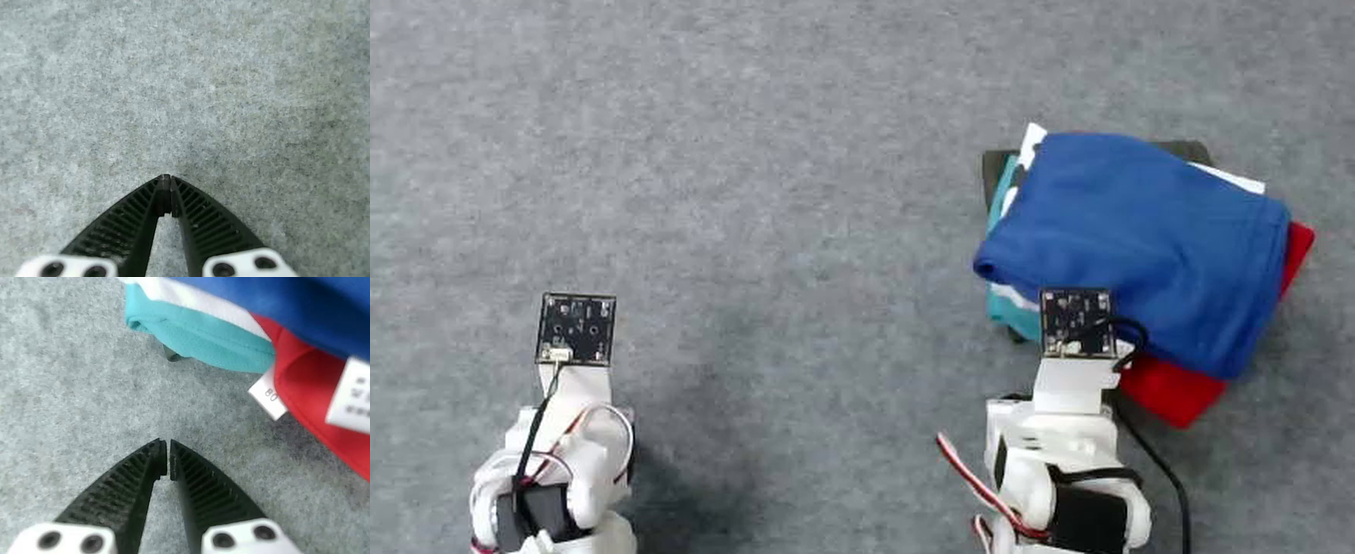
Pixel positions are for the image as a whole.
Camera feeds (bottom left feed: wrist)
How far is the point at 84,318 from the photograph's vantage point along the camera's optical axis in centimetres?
14.0

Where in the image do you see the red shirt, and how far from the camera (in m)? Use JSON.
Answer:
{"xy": [313, 386], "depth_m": 0.074}

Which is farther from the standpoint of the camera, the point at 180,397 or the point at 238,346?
the point at 180,397

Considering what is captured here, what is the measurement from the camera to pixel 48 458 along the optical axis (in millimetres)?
133

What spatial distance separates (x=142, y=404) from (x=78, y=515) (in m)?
0.066

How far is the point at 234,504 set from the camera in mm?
89

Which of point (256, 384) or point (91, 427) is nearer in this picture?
point (256, 384)

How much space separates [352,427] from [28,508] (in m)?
0.142

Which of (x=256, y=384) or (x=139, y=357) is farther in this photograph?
(x=139, y=357)

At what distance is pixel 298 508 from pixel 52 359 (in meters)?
0.148

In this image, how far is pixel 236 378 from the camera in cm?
13.9

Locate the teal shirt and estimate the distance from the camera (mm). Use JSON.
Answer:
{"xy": [202, 331], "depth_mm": 103}

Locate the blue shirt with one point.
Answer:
(300, 303)

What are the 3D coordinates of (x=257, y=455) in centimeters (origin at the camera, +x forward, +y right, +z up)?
(13.6, 3.9, -2.2)

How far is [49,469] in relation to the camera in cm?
13.3

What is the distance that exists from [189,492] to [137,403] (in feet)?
0.193

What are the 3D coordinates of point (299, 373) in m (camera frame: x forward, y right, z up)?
(0.074, 0.033, 0.011)

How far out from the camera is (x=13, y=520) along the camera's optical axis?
130mm

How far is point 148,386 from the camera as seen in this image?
13.8 centimetres

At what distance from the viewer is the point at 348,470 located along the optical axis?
0.137 m
